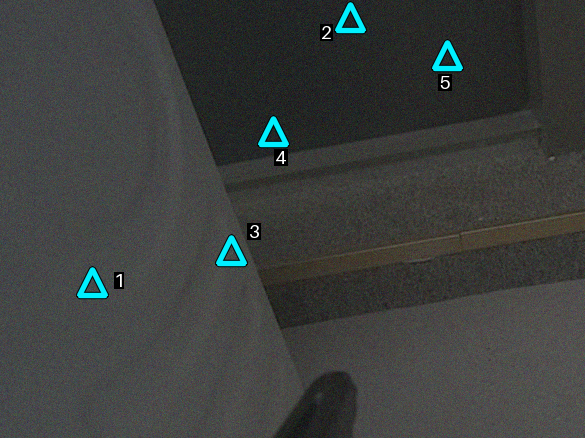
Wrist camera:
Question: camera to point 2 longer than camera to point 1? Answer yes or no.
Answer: yes

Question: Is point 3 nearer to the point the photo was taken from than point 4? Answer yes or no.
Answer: yes

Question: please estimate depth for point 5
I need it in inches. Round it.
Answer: 44 in

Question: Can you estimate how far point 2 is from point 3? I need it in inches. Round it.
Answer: 22 in

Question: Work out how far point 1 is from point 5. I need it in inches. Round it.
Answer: 32 in

